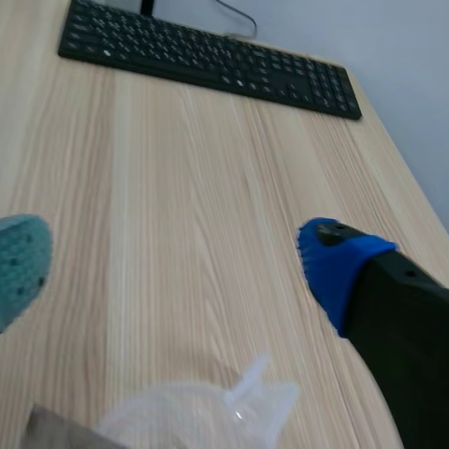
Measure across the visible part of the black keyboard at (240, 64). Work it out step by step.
Actual size ≈ 40.9 cm
Endpoints: (63, 26), (351, 88)
Size in the image = √((351 − 63)² + (88 − 26)²) = 295 px
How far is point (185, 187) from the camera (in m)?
0.359
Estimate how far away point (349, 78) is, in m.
0.605
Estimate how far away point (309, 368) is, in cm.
28.5
